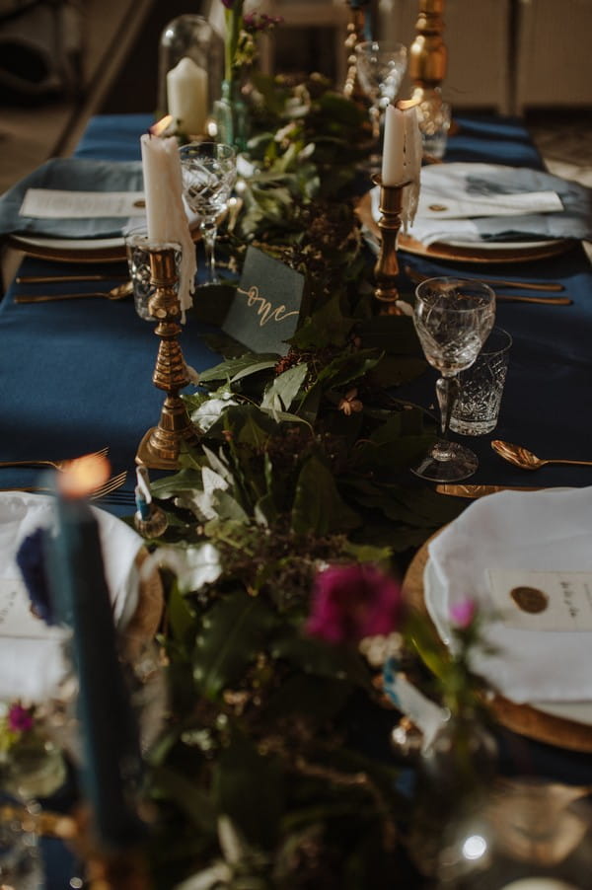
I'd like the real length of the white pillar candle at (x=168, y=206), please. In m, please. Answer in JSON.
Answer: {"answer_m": 0.17}
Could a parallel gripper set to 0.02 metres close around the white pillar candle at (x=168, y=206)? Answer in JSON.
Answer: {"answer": false}
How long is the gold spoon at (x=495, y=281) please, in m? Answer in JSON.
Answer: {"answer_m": 0.19}
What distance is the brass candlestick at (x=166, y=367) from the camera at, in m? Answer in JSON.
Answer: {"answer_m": 1.37}
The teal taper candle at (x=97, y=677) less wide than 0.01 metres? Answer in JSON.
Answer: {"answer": false}
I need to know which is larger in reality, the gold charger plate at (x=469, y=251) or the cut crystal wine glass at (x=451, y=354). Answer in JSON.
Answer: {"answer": "gold charger plate"}
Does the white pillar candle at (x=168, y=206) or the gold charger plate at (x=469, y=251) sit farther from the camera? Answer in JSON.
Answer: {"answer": "gold charger plate"}
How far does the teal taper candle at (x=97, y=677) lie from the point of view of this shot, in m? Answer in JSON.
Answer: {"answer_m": 0.88}
